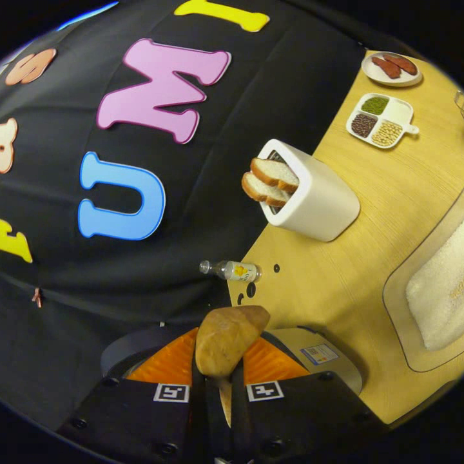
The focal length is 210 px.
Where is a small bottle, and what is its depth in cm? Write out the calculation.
Position in the image: (229, 269)
Edges: (199, 266), (260, 274)
Size in pixels = √((260 − 199)² + (274 − 266)²) = 62 px
Actual size ≈ 20.0 cm
Depth = focal length × actual size / size in pixels = 210 × 20.0 / 62 = 67.7 cm
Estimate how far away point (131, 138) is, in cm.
47.8
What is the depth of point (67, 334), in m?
0.719
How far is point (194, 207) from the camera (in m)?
0.659
